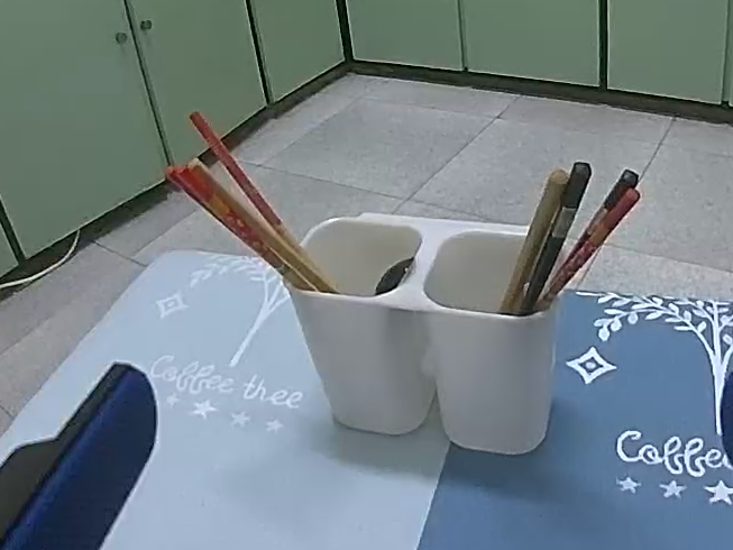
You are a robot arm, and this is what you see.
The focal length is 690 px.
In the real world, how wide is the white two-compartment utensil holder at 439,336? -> 14.3 cm
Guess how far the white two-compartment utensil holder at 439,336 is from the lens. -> 36.1 cm
